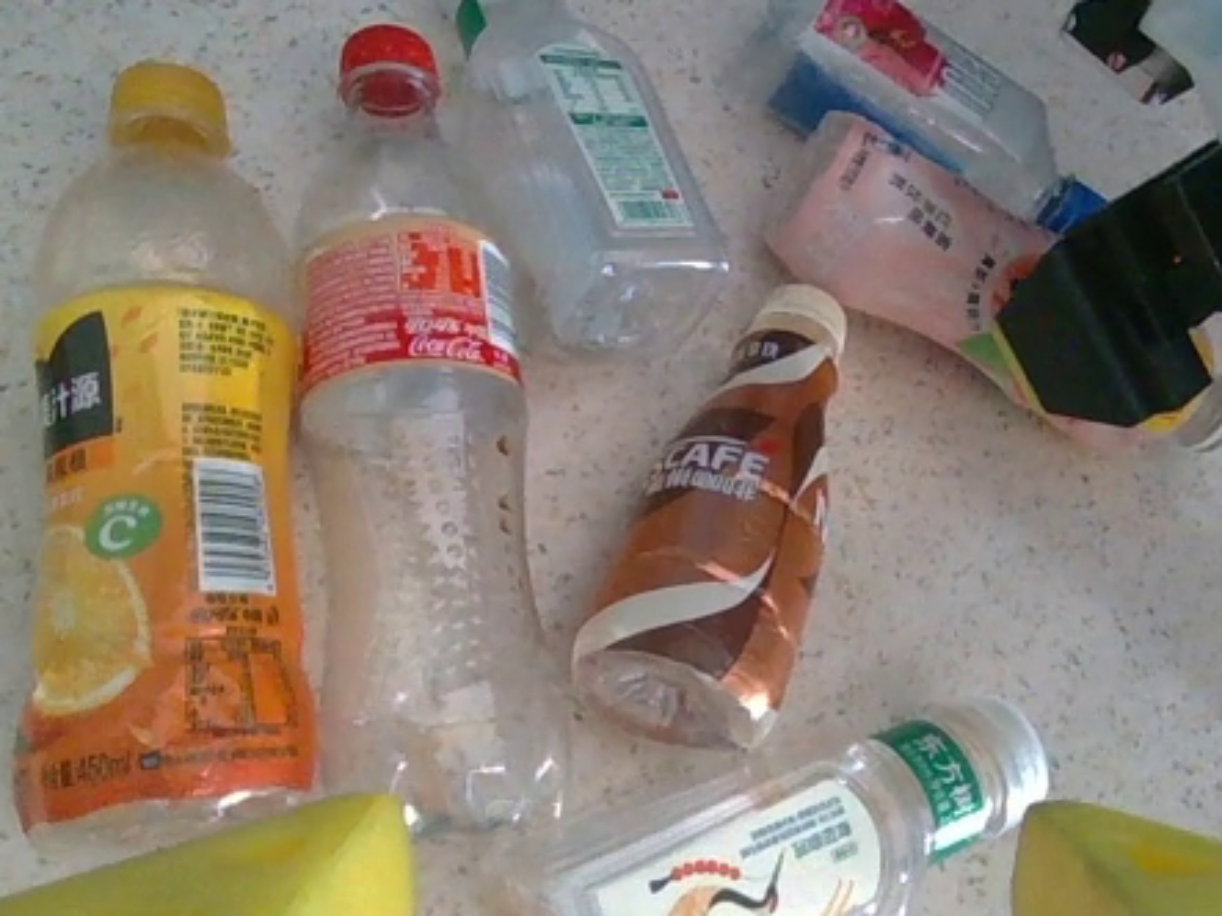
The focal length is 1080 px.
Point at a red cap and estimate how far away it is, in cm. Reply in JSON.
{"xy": [379, 51], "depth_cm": 33.0}
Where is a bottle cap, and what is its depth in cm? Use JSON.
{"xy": [153, 92], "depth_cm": 29.4}
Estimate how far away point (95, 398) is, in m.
0.249
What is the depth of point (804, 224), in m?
0.375
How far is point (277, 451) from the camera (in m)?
0.271
